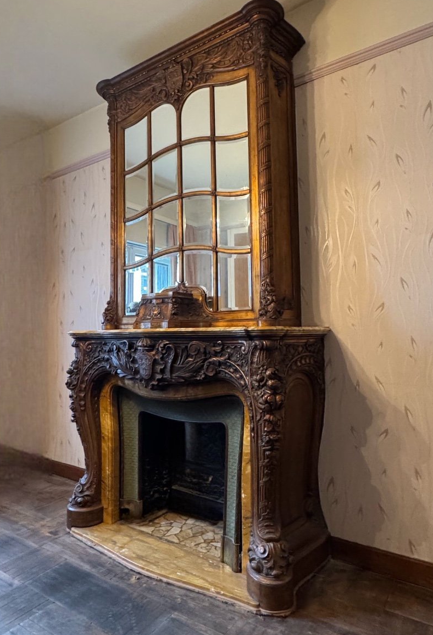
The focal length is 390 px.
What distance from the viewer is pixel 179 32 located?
2.12m

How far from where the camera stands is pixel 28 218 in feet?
10.1

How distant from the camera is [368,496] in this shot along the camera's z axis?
1.72 meters

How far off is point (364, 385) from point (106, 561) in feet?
4.63

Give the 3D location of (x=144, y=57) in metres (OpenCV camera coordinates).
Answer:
(-0.43, -1.56, 2.33)

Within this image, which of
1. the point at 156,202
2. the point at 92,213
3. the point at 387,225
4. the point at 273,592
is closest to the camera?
the point at 273,592

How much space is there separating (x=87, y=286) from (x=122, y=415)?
106 cm

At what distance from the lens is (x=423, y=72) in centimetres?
164

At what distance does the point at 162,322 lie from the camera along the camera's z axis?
6.04ft

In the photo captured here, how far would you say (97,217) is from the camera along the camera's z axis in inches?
109

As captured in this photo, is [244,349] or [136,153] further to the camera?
[136,153]

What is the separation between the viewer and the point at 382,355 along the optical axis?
1.70 meters

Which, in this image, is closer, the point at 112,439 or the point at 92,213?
the point at 112,439

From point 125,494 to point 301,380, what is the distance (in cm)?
122

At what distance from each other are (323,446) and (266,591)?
2.10 ft

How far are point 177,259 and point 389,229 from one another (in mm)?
1005

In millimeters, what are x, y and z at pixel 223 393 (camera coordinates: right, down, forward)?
(32, 327, 1695)

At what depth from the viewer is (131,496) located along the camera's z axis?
2.16 metres

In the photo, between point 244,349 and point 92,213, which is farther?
point 92,213

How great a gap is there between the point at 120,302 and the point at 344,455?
1407mm

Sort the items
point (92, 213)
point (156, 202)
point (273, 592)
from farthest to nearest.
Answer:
1. point (92, 213)
2. point (156, 202)
3. point (273, 592)

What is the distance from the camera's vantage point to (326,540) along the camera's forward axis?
1769 millimetres

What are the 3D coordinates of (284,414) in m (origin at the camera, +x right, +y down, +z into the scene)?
(0.27, 0.38, 1.55)
